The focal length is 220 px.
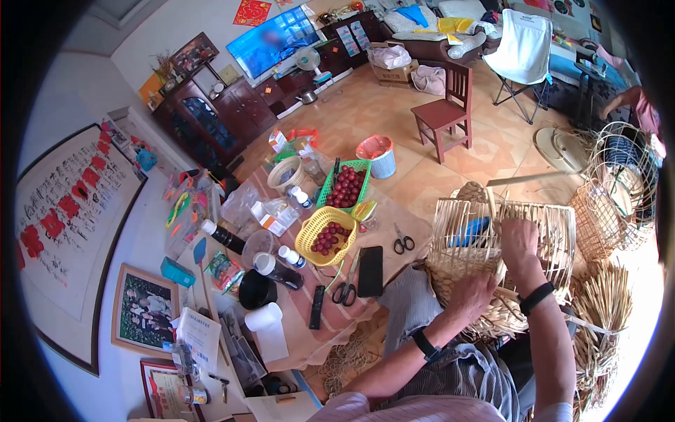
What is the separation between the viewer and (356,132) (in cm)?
183.1

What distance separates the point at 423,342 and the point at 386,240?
0.377m

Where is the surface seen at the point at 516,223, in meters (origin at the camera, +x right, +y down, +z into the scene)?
(0.344, 0.014, 0.323)

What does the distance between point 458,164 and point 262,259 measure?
1.253 m

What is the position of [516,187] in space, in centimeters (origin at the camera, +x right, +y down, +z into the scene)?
(99.8, -16.7, 93.4)

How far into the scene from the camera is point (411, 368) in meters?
0.316

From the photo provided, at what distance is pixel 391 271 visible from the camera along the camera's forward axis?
612 mm

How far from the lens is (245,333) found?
767mm

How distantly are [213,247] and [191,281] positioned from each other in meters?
0.234

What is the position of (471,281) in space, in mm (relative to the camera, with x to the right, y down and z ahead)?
(259, 132, 364)

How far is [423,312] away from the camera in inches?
19.20

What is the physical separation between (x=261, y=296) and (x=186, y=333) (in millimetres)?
381

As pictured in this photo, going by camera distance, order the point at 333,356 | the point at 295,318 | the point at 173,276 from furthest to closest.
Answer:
the point at 333,356
the point at 173,276
the point at 295,318

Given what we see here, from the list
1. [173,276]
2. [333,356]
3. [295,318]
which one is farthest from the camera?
[333,356]

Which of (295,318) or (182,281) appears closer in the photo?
(295,318)

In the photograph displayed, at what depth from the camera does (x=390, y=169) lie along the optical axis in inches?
53.66

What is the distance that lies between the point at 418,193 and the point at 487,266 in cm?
87.4

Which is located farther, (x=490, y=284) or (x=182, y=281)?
(x=182, y=281)

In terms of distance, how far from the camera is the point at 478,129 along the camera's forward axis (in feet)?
3.838

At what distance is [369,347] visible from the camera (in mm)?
884

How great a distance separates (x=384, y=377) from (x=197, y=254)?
1.059 meters

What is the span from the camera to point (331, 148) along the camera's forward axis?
1.867m
